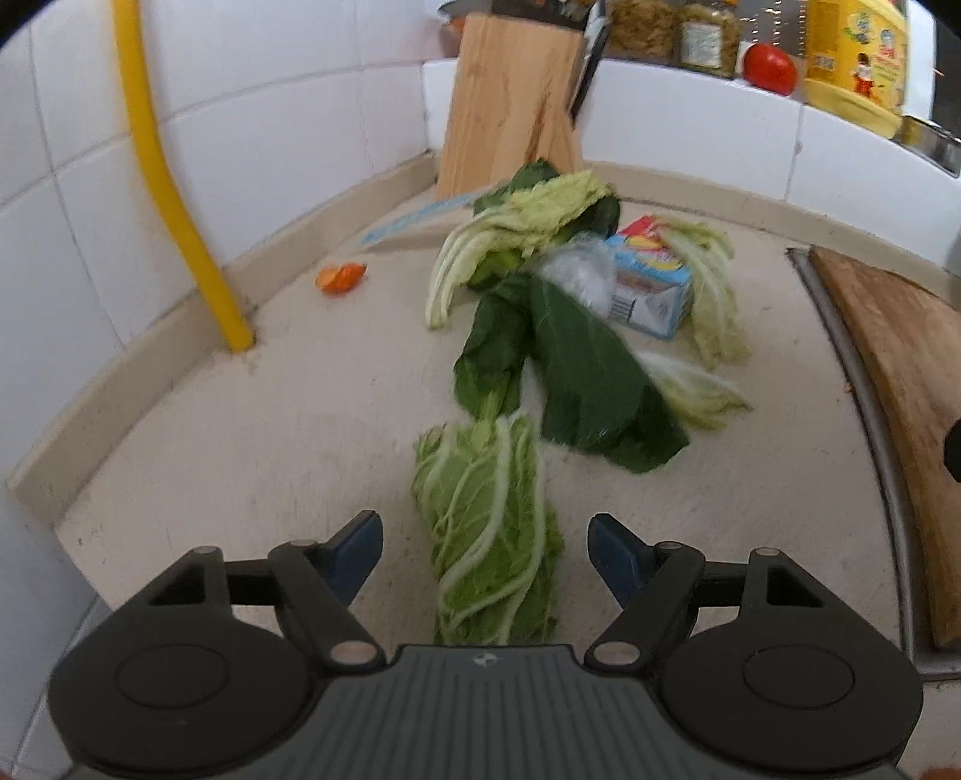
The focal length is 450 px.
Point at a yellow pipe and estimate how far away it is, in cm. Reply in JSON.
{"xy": [173, 198], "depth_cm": 20.3}
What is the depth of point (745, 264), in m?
0.338
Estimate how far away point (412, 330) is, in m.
0.274
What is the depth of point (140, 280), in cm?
21.7
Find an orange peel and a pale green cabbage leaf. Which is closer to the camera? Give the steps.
Orange peel: at (340, 278), depth ≈ 30.5 cm
Pale green cabbage leaf: at (486, 510), depth ≈ 16.2 cm
Comparison: 16.2 < 30.5
Closer: pale green cabbage leaf
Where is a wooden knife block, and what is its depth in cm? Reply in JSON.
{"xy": [510, 102], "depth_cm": 34.3}
